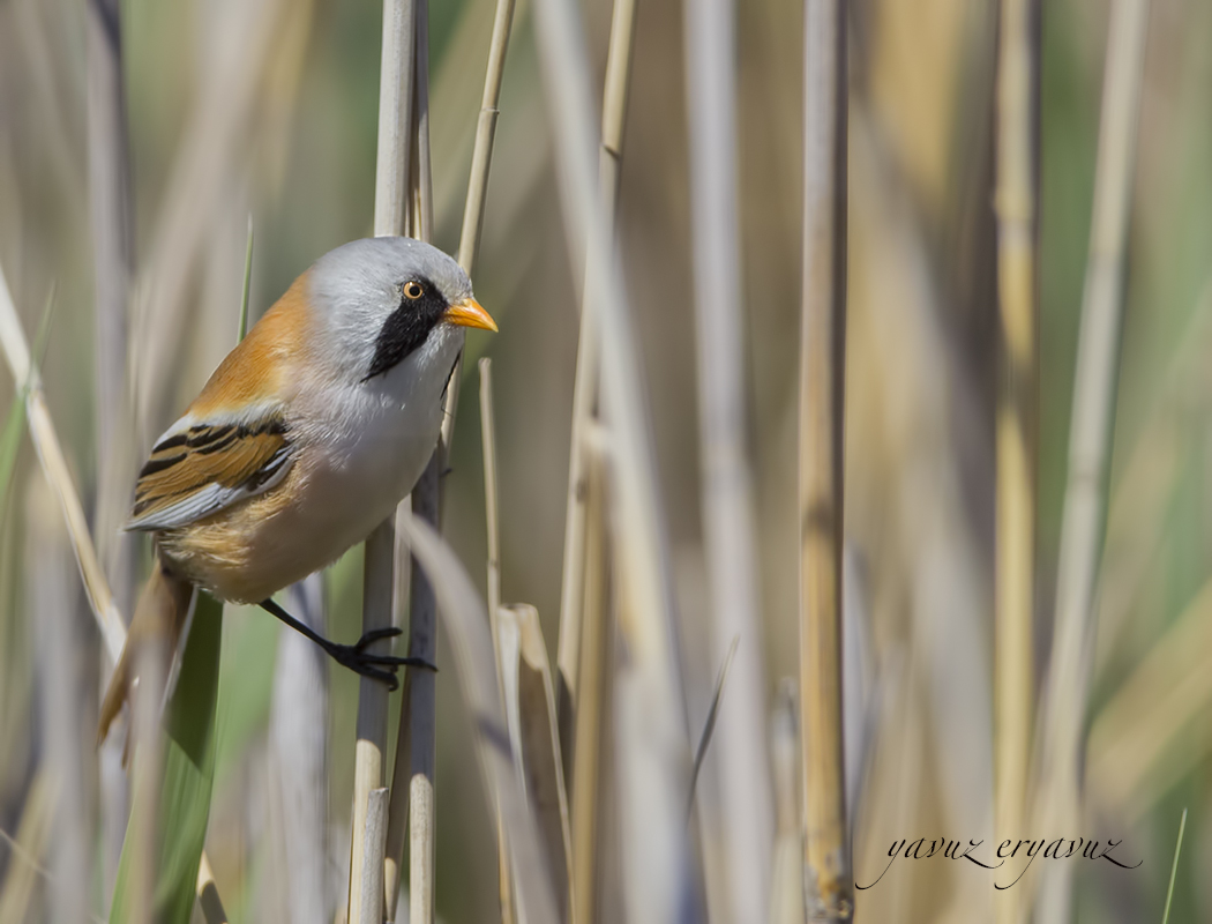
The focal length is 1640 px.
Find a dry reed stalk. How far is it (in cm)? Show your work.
Location: (493, 610)
Edge pixels: (484, 363), (508, 921)
Size in the image = √((508 − 484)² + (921 − 363)²) = 559 px
Actual size ≈ 10.9 cm
Distance = focal length × actual size / size in the image = 1640 × 10.9 / 559 = 32.0 cm
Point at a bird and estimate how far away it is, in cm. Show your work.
Location: (301, 440)
Edge pixels: (98, 731), (436, 251)
Size in the image = √((436 − 98)² + (731 − 251)²) = 587 px
Actual size ≈ 12.0 cm
Distance = focal length × actual size / size in the image = 1640 × 12.0 / 587 = 33.5 cm
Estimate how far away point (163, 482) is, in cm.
36.2
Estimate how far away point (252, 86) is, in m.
0.388
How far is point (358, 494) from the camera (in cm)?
31.8
